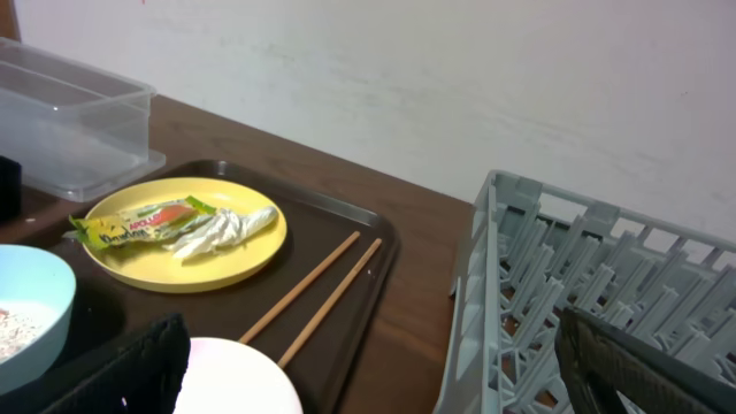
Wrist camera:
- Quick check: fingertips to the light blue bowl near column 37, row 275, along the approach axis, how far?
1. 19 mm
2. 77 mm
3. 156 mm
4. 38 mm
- 3. 156 mm
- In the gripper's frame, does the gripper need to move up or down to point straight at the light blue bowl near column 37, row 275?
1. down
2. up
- 1. down
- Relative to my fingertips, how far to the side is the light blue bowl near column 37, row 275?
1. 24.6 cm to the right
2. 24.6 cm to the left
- 2. 24.6 cm to the left
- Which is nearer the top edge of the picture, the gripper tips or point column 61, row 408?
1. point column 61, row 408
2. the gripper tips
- 2. the gripper tips
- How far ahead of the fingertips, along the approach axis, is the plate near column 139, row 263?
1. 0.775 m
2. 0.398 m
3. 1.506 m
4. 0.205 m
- 4. 0.205 m
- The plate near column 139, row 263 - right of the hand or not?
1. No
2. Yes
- 1. No
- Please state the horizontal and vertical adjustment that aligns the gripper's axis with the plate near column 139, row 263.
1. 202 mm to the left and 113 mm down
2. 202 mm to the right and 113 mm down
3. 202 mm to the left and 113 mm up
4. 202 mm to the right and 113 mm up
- 1. 202 mm to the left and 113 mm down
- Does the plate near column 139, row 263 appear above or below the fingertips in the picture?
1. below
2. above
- 2. above
